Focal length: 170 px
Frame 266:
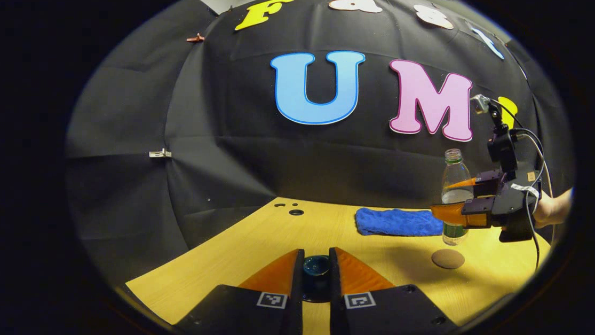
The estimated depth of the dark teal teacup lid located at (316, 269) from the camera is 107 mm.
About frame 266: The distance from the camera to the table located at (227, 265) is 287 mm.
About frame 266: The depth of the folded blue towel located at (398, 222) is 437 mm.
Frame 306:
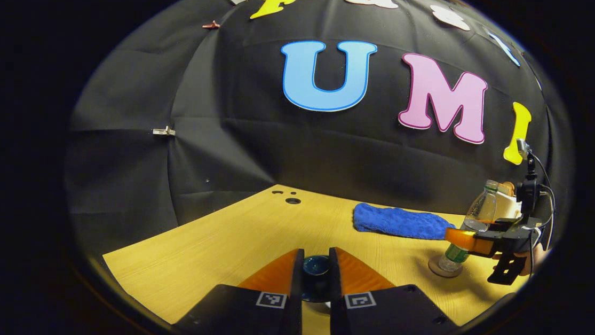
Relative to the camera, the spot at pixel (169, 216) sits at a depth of 562 mm.
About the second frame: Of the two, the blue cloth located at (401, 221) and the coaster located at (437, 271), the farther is the blue cloth.
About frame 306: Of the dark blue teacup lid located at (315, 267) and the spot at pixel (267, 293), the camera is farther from the dark blue teacup lid located at (315, 267).
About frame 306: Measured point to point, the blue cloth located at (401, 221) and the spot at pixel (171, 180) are 867 mm apart.
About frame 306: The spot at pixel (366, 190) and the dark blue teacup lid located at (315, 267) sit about 520 mm from each other.
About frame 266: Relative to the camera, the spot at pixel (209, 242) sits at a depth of 368 mm.
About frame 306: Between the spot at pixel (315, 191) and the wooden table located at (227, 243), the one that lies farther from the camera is the spot at pixel (315, 191).
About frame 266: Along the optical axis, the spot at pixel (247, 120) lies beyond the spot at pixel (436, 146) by 187 mm.
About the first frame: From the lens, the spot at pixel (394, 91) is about 439 mm away.
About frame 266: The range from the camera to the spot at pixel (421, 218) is 424 mm.
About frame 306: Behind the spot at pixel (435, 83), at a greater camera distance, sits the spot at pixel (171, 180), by 241 mm.
